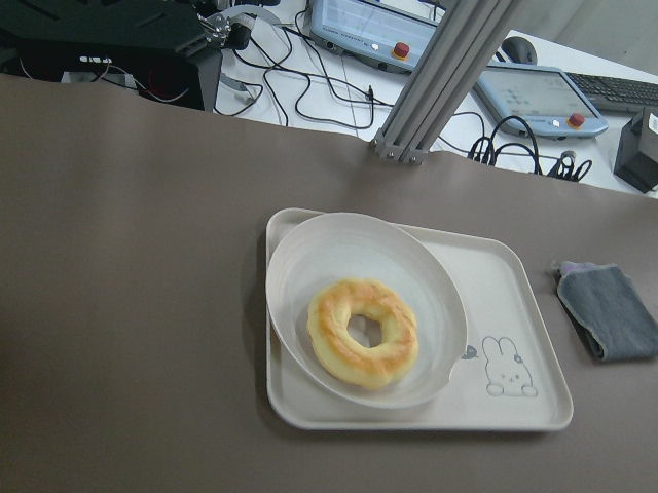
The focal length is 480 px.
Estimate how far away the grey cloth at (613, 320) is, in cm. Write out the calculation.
True size ≈ 12.6 cm
Edges: (580, 263), (636, 358)
Size in the image = √((636 − 580)² + (358 − 263)²) = 110 px
Distance from the camera = focal length × true size / size in the image = 480 × 12.6 / 110 = 55.0 cm
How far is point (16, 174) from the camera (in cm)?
42.8
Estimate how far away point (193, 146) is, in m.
0.518
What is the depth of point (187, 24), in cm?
63.7
